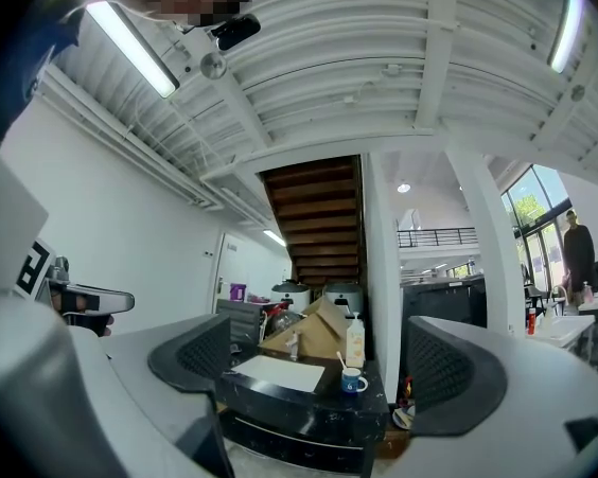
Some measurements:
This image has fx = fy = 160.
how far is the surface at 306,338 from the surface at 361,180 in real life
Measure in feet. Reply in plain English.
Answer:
Taking depth into account, the surface at 361,180 and the surface at 306,338 are 6.6 feet apart.
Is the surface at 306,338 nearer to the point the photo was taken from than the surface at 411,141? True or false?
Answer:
True.
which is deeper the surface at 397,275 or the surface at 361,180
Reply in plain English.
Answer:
In this photo, of the surface at 397,275 and the surface at 361,180, the more distant one is the surface at 361,180.
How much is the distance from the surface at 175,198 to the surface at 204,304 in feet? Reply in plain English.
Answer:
The segment joining the surface at 175,198 and the surface at 204,304 has a length of 5.9 feet.
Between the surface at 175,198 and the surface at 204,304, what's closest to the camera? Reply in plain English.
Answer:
In the depth comparison of the surface at 175,198 and the surface at 204,304, the closer one is the surface at 175,198.
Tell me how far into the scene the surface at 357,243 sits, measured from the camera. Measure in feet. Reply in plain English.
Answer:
The surface at 357,243 is at a depth of 7.7 feet.
